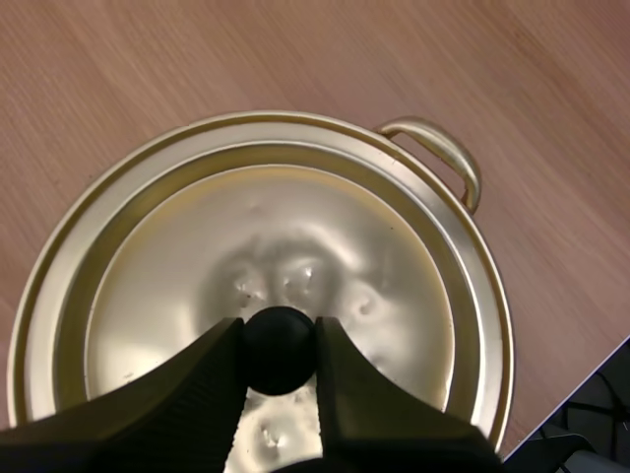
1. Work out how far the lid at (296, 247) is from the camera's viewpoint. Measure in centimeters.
15.1 centimeters.
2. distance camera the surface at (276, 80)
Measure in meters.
0.246 meters.
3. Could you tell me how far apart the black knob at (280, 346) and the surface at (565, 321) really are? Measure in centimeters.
19.8 centimeters.
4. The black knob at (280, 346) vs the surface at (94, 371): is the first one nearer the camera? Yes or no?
Yes.
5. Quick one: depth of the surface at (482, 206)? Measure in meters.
0.241 meters.
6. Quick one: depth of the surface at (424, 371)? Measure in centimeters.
14.5 centimeters.
